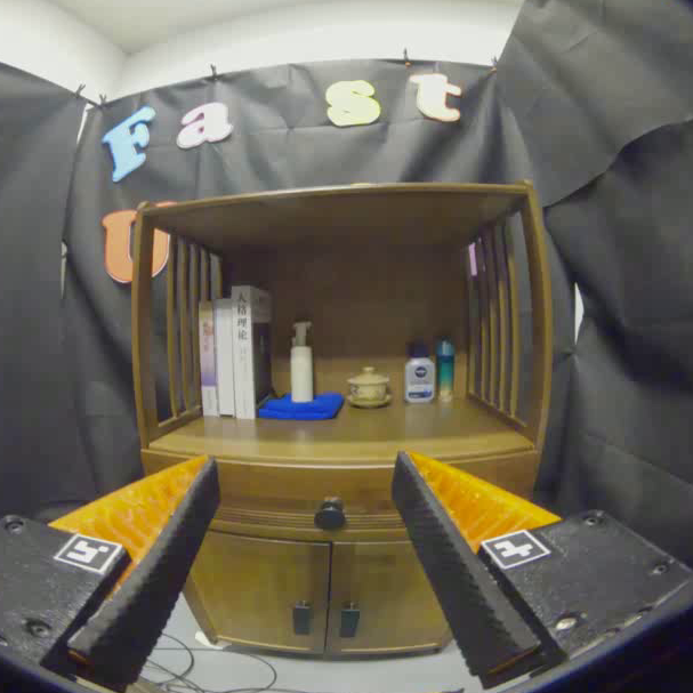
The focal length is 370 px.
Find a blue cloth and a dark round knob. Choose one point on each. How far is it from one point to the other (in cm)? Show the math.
Blue cloth: pixel (277, 409), depth ≈ 64.5 cm
Dark round knob: pixel (328, 515), depth ≈ 37.0 cm
Difference in the image plane ≈ 10.7 cm
Depth difference = 64.5 - 37.0 = 27.5 cm
Straight-line distance = sqrt(difference in the image plane^2 + depth difference^2) = sqrt(10.7^2 + 27.5^2) = 29.5 cm
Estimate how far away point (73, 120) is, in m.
1.101
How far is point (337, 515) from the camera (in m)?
0.370
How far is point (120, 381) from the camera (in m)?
1.124
